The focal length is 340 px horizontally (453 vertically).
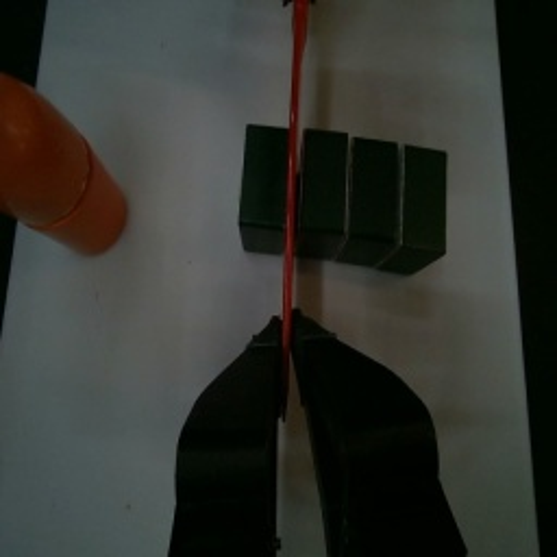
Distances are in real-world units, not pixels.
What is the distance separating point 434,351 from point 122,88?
0.22 m

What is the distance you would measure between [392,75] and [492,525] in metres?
0.20

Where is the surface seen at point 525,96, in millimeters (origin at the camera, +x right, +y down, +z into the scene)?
(153, -86, 210)

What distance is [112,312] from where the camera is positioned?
0.618 feet

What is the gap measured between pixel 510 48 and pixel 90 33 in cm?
26.4

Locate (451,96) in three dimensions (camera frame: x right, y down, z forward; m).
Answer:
(0.106, -0.085, 0.208)

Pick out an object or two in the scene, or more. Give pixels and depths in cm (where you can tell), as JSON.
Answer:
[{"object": "dark sushi roll", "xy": [349, 201]}, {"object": "white cutting board", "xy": [131, 349], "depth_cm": 18.5}, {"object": "orange cylinder", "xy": [57, 175]}]

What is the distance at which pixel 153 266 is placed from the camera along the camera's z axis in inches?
7.55

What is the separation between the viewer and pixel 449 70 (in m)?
0.21

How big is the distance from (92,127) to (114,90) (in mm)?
22

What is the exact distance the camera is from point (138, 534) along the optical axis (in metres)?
0.17

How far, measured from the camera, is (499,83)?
209 millimetres

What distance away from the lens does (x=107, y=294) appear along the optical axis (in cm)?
19.0

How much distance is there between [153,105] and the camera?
205mm

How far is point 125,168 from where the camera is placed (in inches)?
7.86
